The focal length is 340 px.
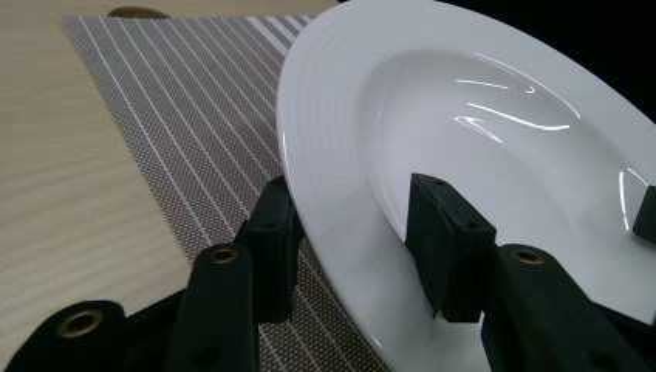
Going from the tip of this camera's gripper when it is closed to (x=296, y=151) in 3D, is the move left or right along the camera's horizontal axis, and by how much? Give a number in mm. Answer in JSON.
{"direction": "left", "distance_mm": 18}

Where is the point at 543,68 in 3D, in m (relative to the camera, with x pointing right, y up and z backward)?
(0.118, 0.064, -0.182)

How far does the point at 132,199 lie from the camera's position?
6.83 inches

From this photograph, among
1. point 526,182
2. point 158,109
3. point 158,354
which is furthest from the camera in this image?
point 158,109

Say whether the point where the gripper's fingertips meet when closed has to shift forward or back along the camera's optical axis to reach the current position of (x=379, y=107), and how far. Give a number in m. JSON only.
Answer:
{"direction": "forward", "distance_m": 0.034}

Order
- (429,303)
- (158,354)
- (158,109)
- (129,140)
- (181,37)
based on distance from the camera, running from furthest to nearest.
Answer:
(181,37) → (158,109) → (129,140) → (429,303) → (158,354)

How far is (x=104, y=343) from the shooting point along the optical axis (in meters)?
0.053

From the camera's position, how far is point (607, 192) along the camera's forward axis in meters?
0.165

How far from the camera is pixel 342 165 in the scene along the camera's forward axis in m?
0.096

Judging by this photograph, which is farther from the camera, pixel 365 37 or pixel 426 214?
pixel 365 37

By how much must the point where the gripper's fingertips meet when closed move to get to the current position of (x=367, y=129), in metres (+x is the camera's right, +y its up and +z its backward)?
(0.006, 0.030, -0.022)

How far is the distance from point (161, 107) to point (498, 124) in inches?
8.12

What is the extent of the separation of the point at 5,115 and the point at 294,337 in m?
0.196

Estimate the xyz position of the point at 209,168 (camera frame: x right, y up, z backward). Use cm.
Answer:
(-7.1, 1.1, -20.1)

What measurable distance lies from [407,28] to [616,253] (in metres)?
0.141

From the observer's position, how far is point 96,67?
8.91 inches

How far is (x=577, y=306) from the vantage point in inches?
2.18

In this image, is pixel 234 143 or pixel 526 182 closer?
pixel 526 182

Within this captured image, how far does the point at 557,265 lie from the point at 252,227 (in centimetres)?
6.2

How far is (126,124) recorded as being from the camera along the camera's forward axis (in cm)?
20.3

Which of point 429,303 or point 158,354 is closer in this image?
point 158,354

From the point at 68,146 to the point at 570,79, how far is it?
10.90 inches

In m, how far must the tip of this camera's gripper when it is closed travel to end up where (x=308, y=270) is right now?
0.076

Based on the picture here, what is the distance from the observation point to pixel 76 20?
250 millimetres

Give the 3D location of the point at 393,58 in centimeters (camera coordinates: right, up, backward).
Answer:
(2.9, 5.6, -14.7)

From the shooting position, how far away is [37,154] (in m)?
0.174

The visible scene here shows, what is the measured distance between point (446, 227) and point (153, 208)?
153 millimetres
